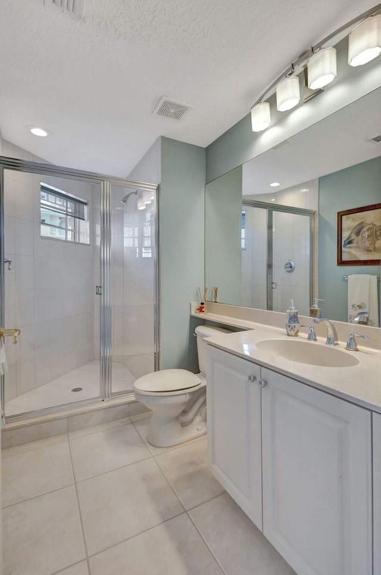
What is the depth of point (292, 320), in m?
1.578
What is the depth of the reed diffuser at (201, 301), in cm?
249.3
